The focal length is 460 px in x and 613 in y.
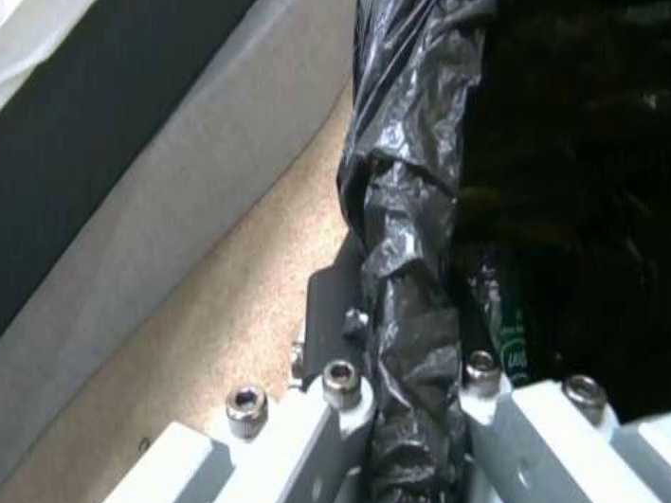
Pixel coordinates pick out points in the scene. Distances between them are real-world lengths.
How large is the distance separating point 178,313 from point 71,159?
0.25 meters

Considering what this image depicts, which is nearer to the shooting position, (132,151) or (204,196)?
(132,151)

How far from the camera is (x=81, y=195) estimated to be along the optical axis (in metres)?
0.49

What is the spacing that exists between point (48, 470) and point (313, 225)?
0.44 meters

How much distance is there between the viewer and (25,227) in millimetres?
451

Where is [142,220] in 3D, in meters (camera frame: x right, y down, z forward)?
(-0.257, -0.031, 0.609)

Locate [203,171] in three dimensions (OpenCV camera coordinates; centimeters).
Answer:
(-18.4, -8.3, 64.1)

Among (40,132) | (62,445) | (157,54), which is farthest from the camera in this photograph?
(62,445)

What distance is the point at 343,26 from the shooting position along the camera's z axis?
0.74 metres

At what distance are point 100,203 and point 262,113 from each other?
24.5cm

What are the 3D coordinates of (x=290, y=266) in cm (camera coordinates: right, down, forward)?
(-6.4, 1.5, 64.9)

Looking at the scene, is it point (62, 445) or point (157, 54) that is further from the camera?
point (62, 445)

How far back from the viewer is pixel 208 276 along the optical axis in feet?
2.27

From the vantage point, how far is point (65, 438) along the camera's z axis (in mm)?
626

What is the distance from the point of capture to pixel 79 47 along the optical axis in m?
0.44

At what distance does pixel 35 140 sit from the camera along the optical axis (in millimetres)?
429

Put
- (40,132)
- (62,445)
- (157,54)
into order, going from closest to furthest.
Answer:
(40,132)
(157,54)
(62,445)

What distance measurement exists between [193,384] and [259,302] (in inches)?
4.65

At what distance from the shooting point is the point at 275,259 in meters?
0.67

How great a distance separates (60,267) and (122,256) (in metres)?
0.08

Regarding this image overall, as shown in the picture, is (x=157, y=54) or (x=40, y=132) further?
(x=157, y=54)

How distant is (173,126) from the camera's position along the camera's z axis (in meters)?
0.58

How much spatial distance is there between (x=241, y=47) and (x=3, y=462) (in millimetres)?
535
